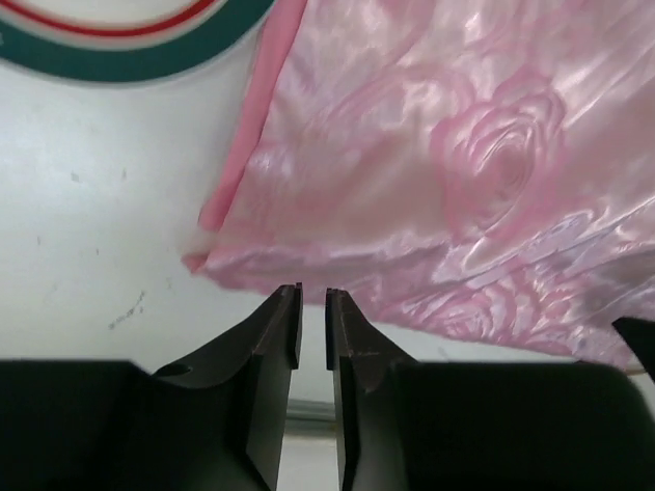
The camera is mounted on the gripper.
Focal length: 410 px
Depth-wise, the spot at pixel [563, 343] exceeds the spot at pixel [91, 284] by 18.2 cm.
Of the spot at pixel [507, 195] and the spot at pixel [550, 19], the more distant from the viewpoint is the spot at pixel [507, 195].
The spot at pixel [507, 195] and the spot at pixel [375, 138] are 11.9 cm apart.
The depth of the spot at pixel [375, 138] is 26.8 cm.
